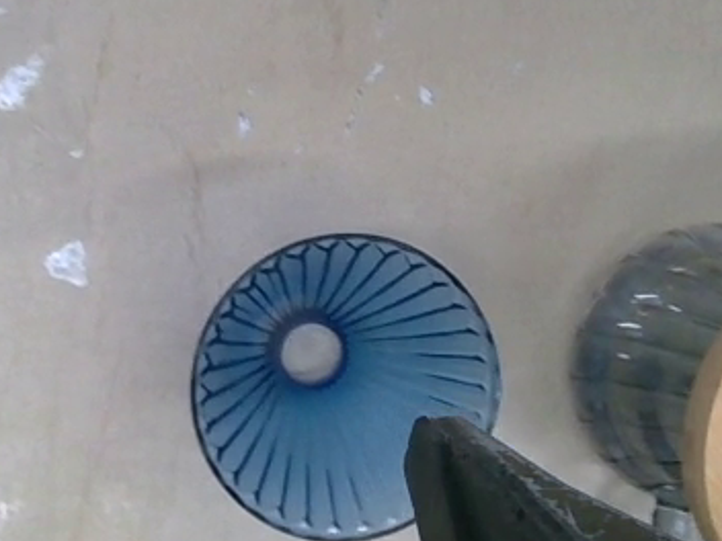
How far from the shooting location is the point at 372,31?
0.343 meters

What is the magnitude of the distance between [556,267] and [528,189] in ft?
0.110

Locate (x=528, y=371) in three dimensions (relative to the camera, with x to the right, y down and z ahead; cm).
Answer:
(6.6, 4.1, 36.5)

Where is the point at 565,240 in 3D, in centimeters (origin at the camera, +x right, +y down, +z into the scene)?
(8.0, -1.2, 36.5)

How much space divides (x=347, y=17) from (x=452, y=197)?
0.080 m

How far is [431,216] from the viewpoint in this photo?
0.353 meters

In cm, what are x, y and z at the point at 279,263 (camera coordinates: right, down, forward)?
(-2.5, -0.2, 26.8)

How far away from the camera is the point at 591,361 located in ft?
1.138

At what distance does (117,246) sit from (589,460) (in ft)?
0.684

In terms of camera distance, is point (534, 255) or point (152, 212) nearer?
point (152, 212)

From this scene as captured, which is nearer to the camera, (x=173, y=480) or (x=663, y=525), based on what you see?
(x=173, y=480)

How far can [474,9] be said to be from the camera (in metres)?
0.351

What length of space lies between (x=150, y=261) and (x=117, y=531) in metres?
0.108

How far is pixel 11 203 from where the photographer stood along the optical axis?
0.320 metres

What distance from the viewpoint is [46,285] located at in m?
0.325

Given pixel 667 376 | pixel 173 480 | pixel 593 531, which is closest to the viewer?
pixel 593 531

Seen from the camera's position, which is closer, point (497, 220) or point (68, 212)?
point (68, 212)

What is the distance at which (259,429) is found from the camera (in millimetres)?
296

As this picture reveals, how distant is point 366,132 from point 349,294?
0.073 metres

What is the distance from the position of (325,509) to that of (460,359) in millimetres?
65

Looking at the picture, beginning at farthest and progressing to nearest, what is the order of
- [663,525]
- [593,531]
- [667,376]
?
1. [663,525]
2. [667,376]
3. [593,531]

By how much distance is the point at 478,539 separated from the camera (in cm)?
13.4

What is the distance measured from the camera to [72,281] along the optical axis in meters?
0.327
